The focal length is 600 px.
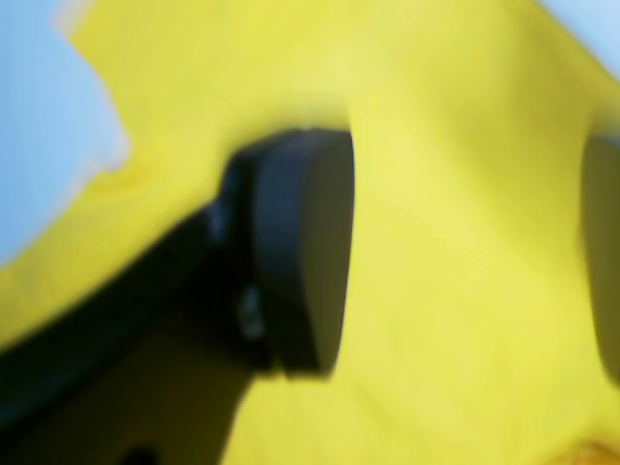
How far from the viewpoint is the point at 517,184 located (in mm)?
208

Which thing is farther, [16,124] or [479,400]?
[16,124]

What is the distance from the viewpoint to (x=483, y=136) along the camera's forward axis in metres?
0.217

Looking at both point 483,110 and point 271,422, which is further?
point 271,422

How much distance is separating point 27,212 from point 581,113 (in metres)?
0.419

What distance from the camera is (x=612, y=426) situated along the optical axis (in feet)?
0.624

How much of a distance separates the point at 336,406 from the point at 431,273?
8.6 cm

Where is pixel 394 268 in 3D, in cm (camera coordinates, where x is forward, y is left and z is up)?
(25.2, -3.6, -1.5)

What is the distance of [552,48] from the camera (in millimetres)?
194

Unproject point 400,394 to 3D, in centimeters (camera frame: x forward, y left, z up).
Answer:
(25.7, -3.9, -7.0)

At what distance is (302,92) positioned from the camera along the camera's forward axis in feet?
0.932

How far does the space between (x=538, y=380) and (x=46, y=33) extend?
1.308 feet

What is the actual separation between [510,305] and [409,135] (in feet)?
0.263

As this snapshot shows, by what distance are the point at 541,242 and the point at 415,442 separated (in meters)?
0.106

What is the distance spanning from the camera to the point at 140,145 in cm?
38.2

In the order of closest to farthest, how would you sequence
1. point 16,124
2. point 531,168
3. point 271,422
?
point 531,168 < point 271,422 < point 16,124

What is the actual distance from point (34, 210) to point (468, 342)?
0.362 meters

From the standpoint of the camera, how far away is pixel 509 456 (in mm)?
221

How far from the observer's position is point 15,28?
18.89 inches

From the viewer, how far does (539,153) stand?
201 millimetres

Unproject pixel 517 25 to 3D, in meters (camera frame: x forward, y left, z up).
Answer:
(0.203, -0.074, 0.075)

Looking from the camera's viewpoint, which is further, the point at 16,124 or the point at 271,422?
the point at 16,124

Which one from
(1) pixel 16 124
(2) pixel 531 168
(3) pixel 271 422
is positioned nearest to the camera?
(2) pixel 531 168
